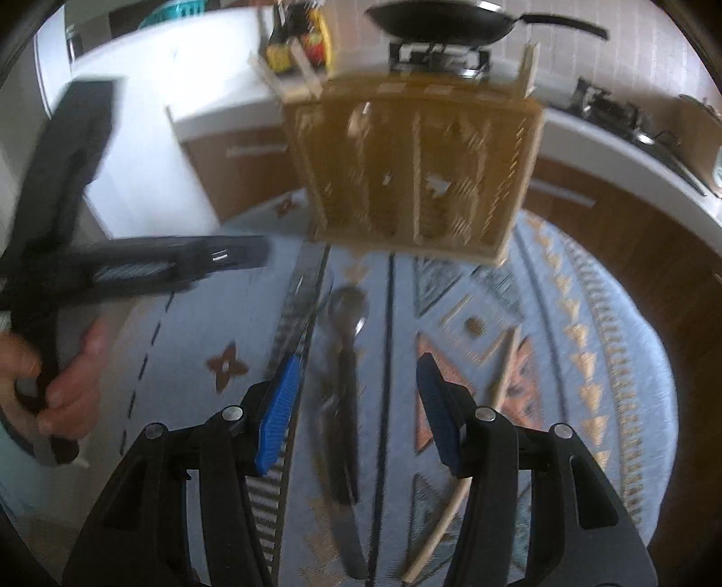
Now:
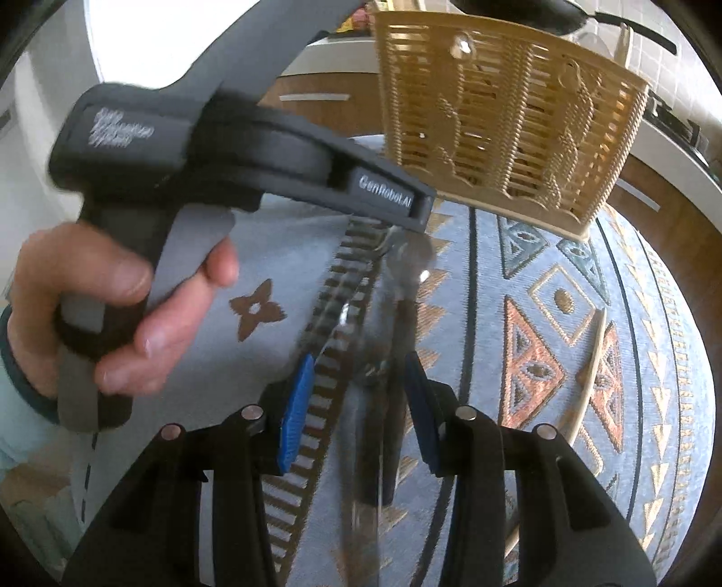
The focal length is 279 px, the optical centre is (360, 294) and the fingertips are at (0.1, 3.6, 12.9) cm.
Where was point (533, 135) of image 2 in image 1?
[436, 184]
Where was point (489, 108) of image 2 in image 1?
[392, 168]
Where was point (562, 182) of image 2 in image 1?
[467, 219]
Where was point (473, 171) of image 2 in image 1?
[388, 223]
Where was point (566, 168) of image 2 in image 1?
[469, 207]
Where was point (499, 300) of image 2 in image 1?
[413, 336]
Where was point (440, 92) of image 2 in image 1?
[346, 162]
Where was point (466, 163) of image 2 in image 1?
[380, 217]
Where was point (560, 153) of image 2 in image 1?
[462, 195]
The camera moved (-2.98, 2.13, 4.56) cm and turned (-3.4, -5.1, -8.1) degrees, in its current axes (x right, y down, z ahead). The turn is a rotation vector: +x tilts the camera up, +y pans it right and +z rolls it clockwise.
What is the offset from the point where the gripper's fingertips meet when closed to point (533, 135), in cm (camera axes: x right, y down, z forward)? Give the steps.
In image 1: (436, 184)
Lens distortion: too large to triangulate
Depth: about 11.5 cm
Right of the camera: about 9.7 cm
Down from the camera: about -9.0 cm
From the fingertips = (right, down, depth) - fingertips = (9.7, -9.0, 11.5) - (0.1, 3.6, 12.9) = (9.6, -12.6, -1.4) cm
If I closed now, would that point be between the fingertips? no
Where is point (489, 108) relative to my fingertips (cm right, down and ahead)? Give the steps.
In image 1: (392, 168)
Lens distortion: too large to triangulate
Depth: about 11.6 cm
Right of the camera: about 7.2 cm
Down from the camera: about -10.3 cm
From the fingertips = (right, down, depth) - fingertips = (7.2, -10.3, 11.6) - (0.1, 3.6, 12.9) = (7.1, -13.9, -1.3) cm
If I closed now, would that point be between the fingertips? no
